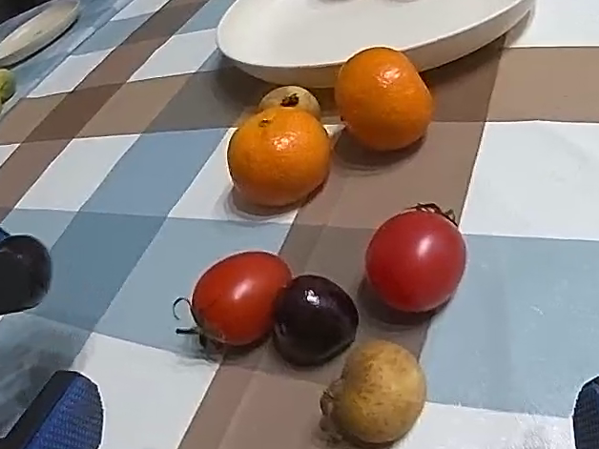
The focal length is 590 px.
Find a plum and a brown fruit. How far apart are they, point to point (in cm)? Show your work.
Plum: at (316, 319), depth ≈ 17.1 cm
Brown fruit: at (377, 392), depth ≈ 14.3 cm
Gap across the image ≈ 2.1 cm
Depth gap = 17.1 - 14.3 = 2.8 cm
Total distance = √(gap across the image² + depth gap²) = √(2.1² + 2.8²) = 3.5 cm
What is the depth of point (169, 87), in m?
0.367
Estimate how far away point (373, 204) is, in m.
0.227
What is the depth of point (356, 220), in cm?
22.3
